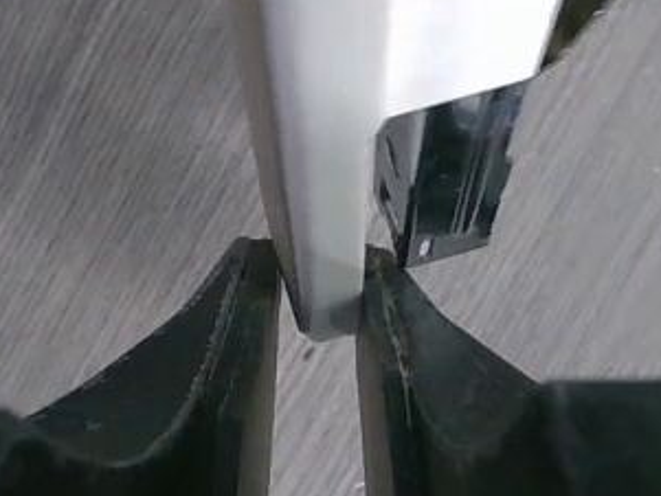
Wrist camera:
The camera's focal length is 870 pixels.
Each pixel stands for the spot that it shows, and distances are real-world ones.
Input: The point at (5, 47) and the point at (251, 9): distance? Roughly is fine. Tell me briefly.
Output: 0.14 metres or so.
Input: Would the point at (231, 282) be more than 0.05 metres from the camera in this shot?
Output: Yes
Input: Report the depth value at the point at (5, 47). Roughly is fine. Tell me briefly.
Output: About 0.19 metres.
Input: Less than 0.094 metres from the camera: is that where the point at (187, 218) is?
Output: No
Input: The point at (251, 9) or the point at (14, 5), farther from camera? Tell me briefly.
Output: The point at (14, 5) is deeper.
